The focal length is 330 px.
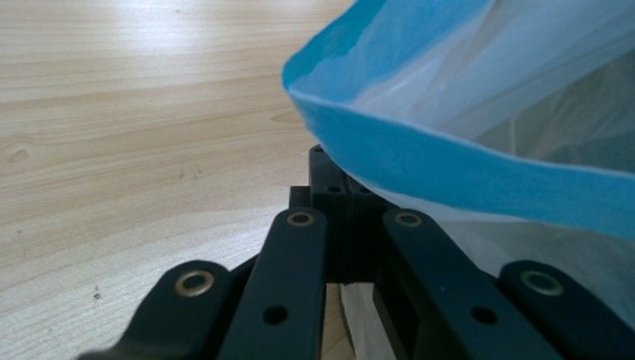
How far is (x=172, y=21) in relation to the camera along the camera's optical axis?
0.275 metres

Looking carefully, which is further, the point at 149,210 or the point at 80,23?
the point at 80,23

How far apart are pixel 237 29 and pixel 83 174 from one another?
18.9cm

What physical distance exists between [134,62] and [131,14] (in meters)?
0.055

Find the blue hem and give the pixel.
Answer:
[463,170]

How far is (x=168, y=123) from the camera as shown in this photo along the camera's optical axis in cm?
22.1

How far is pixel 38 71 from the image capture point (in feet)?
0.679

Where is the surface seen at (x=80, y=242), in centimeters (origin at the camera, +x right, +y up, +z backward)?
(-12.3, -3.2, -16.7)

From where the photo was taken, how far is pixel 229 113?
0.246 meters

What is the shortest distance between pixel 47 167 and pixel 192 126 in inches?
3.33

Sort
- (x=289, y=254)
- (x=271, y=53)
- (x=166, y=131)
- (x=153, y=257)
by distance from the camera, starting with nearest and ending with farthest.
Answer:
(x=289, y=254), (x=153, y=257), (x=166, y=131), (x=271, y=53)

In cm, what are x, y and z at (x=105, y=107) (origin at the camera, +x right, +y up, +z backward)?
(-13.9, 4.8, -21.1)

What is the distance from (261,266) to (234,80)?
231 mm

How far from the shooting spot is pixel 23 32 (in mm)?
218

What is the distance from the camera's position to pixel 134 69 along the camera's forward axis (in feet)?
0.769

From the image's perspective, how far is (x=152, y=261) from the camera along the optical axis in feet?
0.572

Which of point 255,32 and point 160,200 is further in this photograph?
point 255,32

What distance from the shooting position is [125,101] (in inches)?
8.59
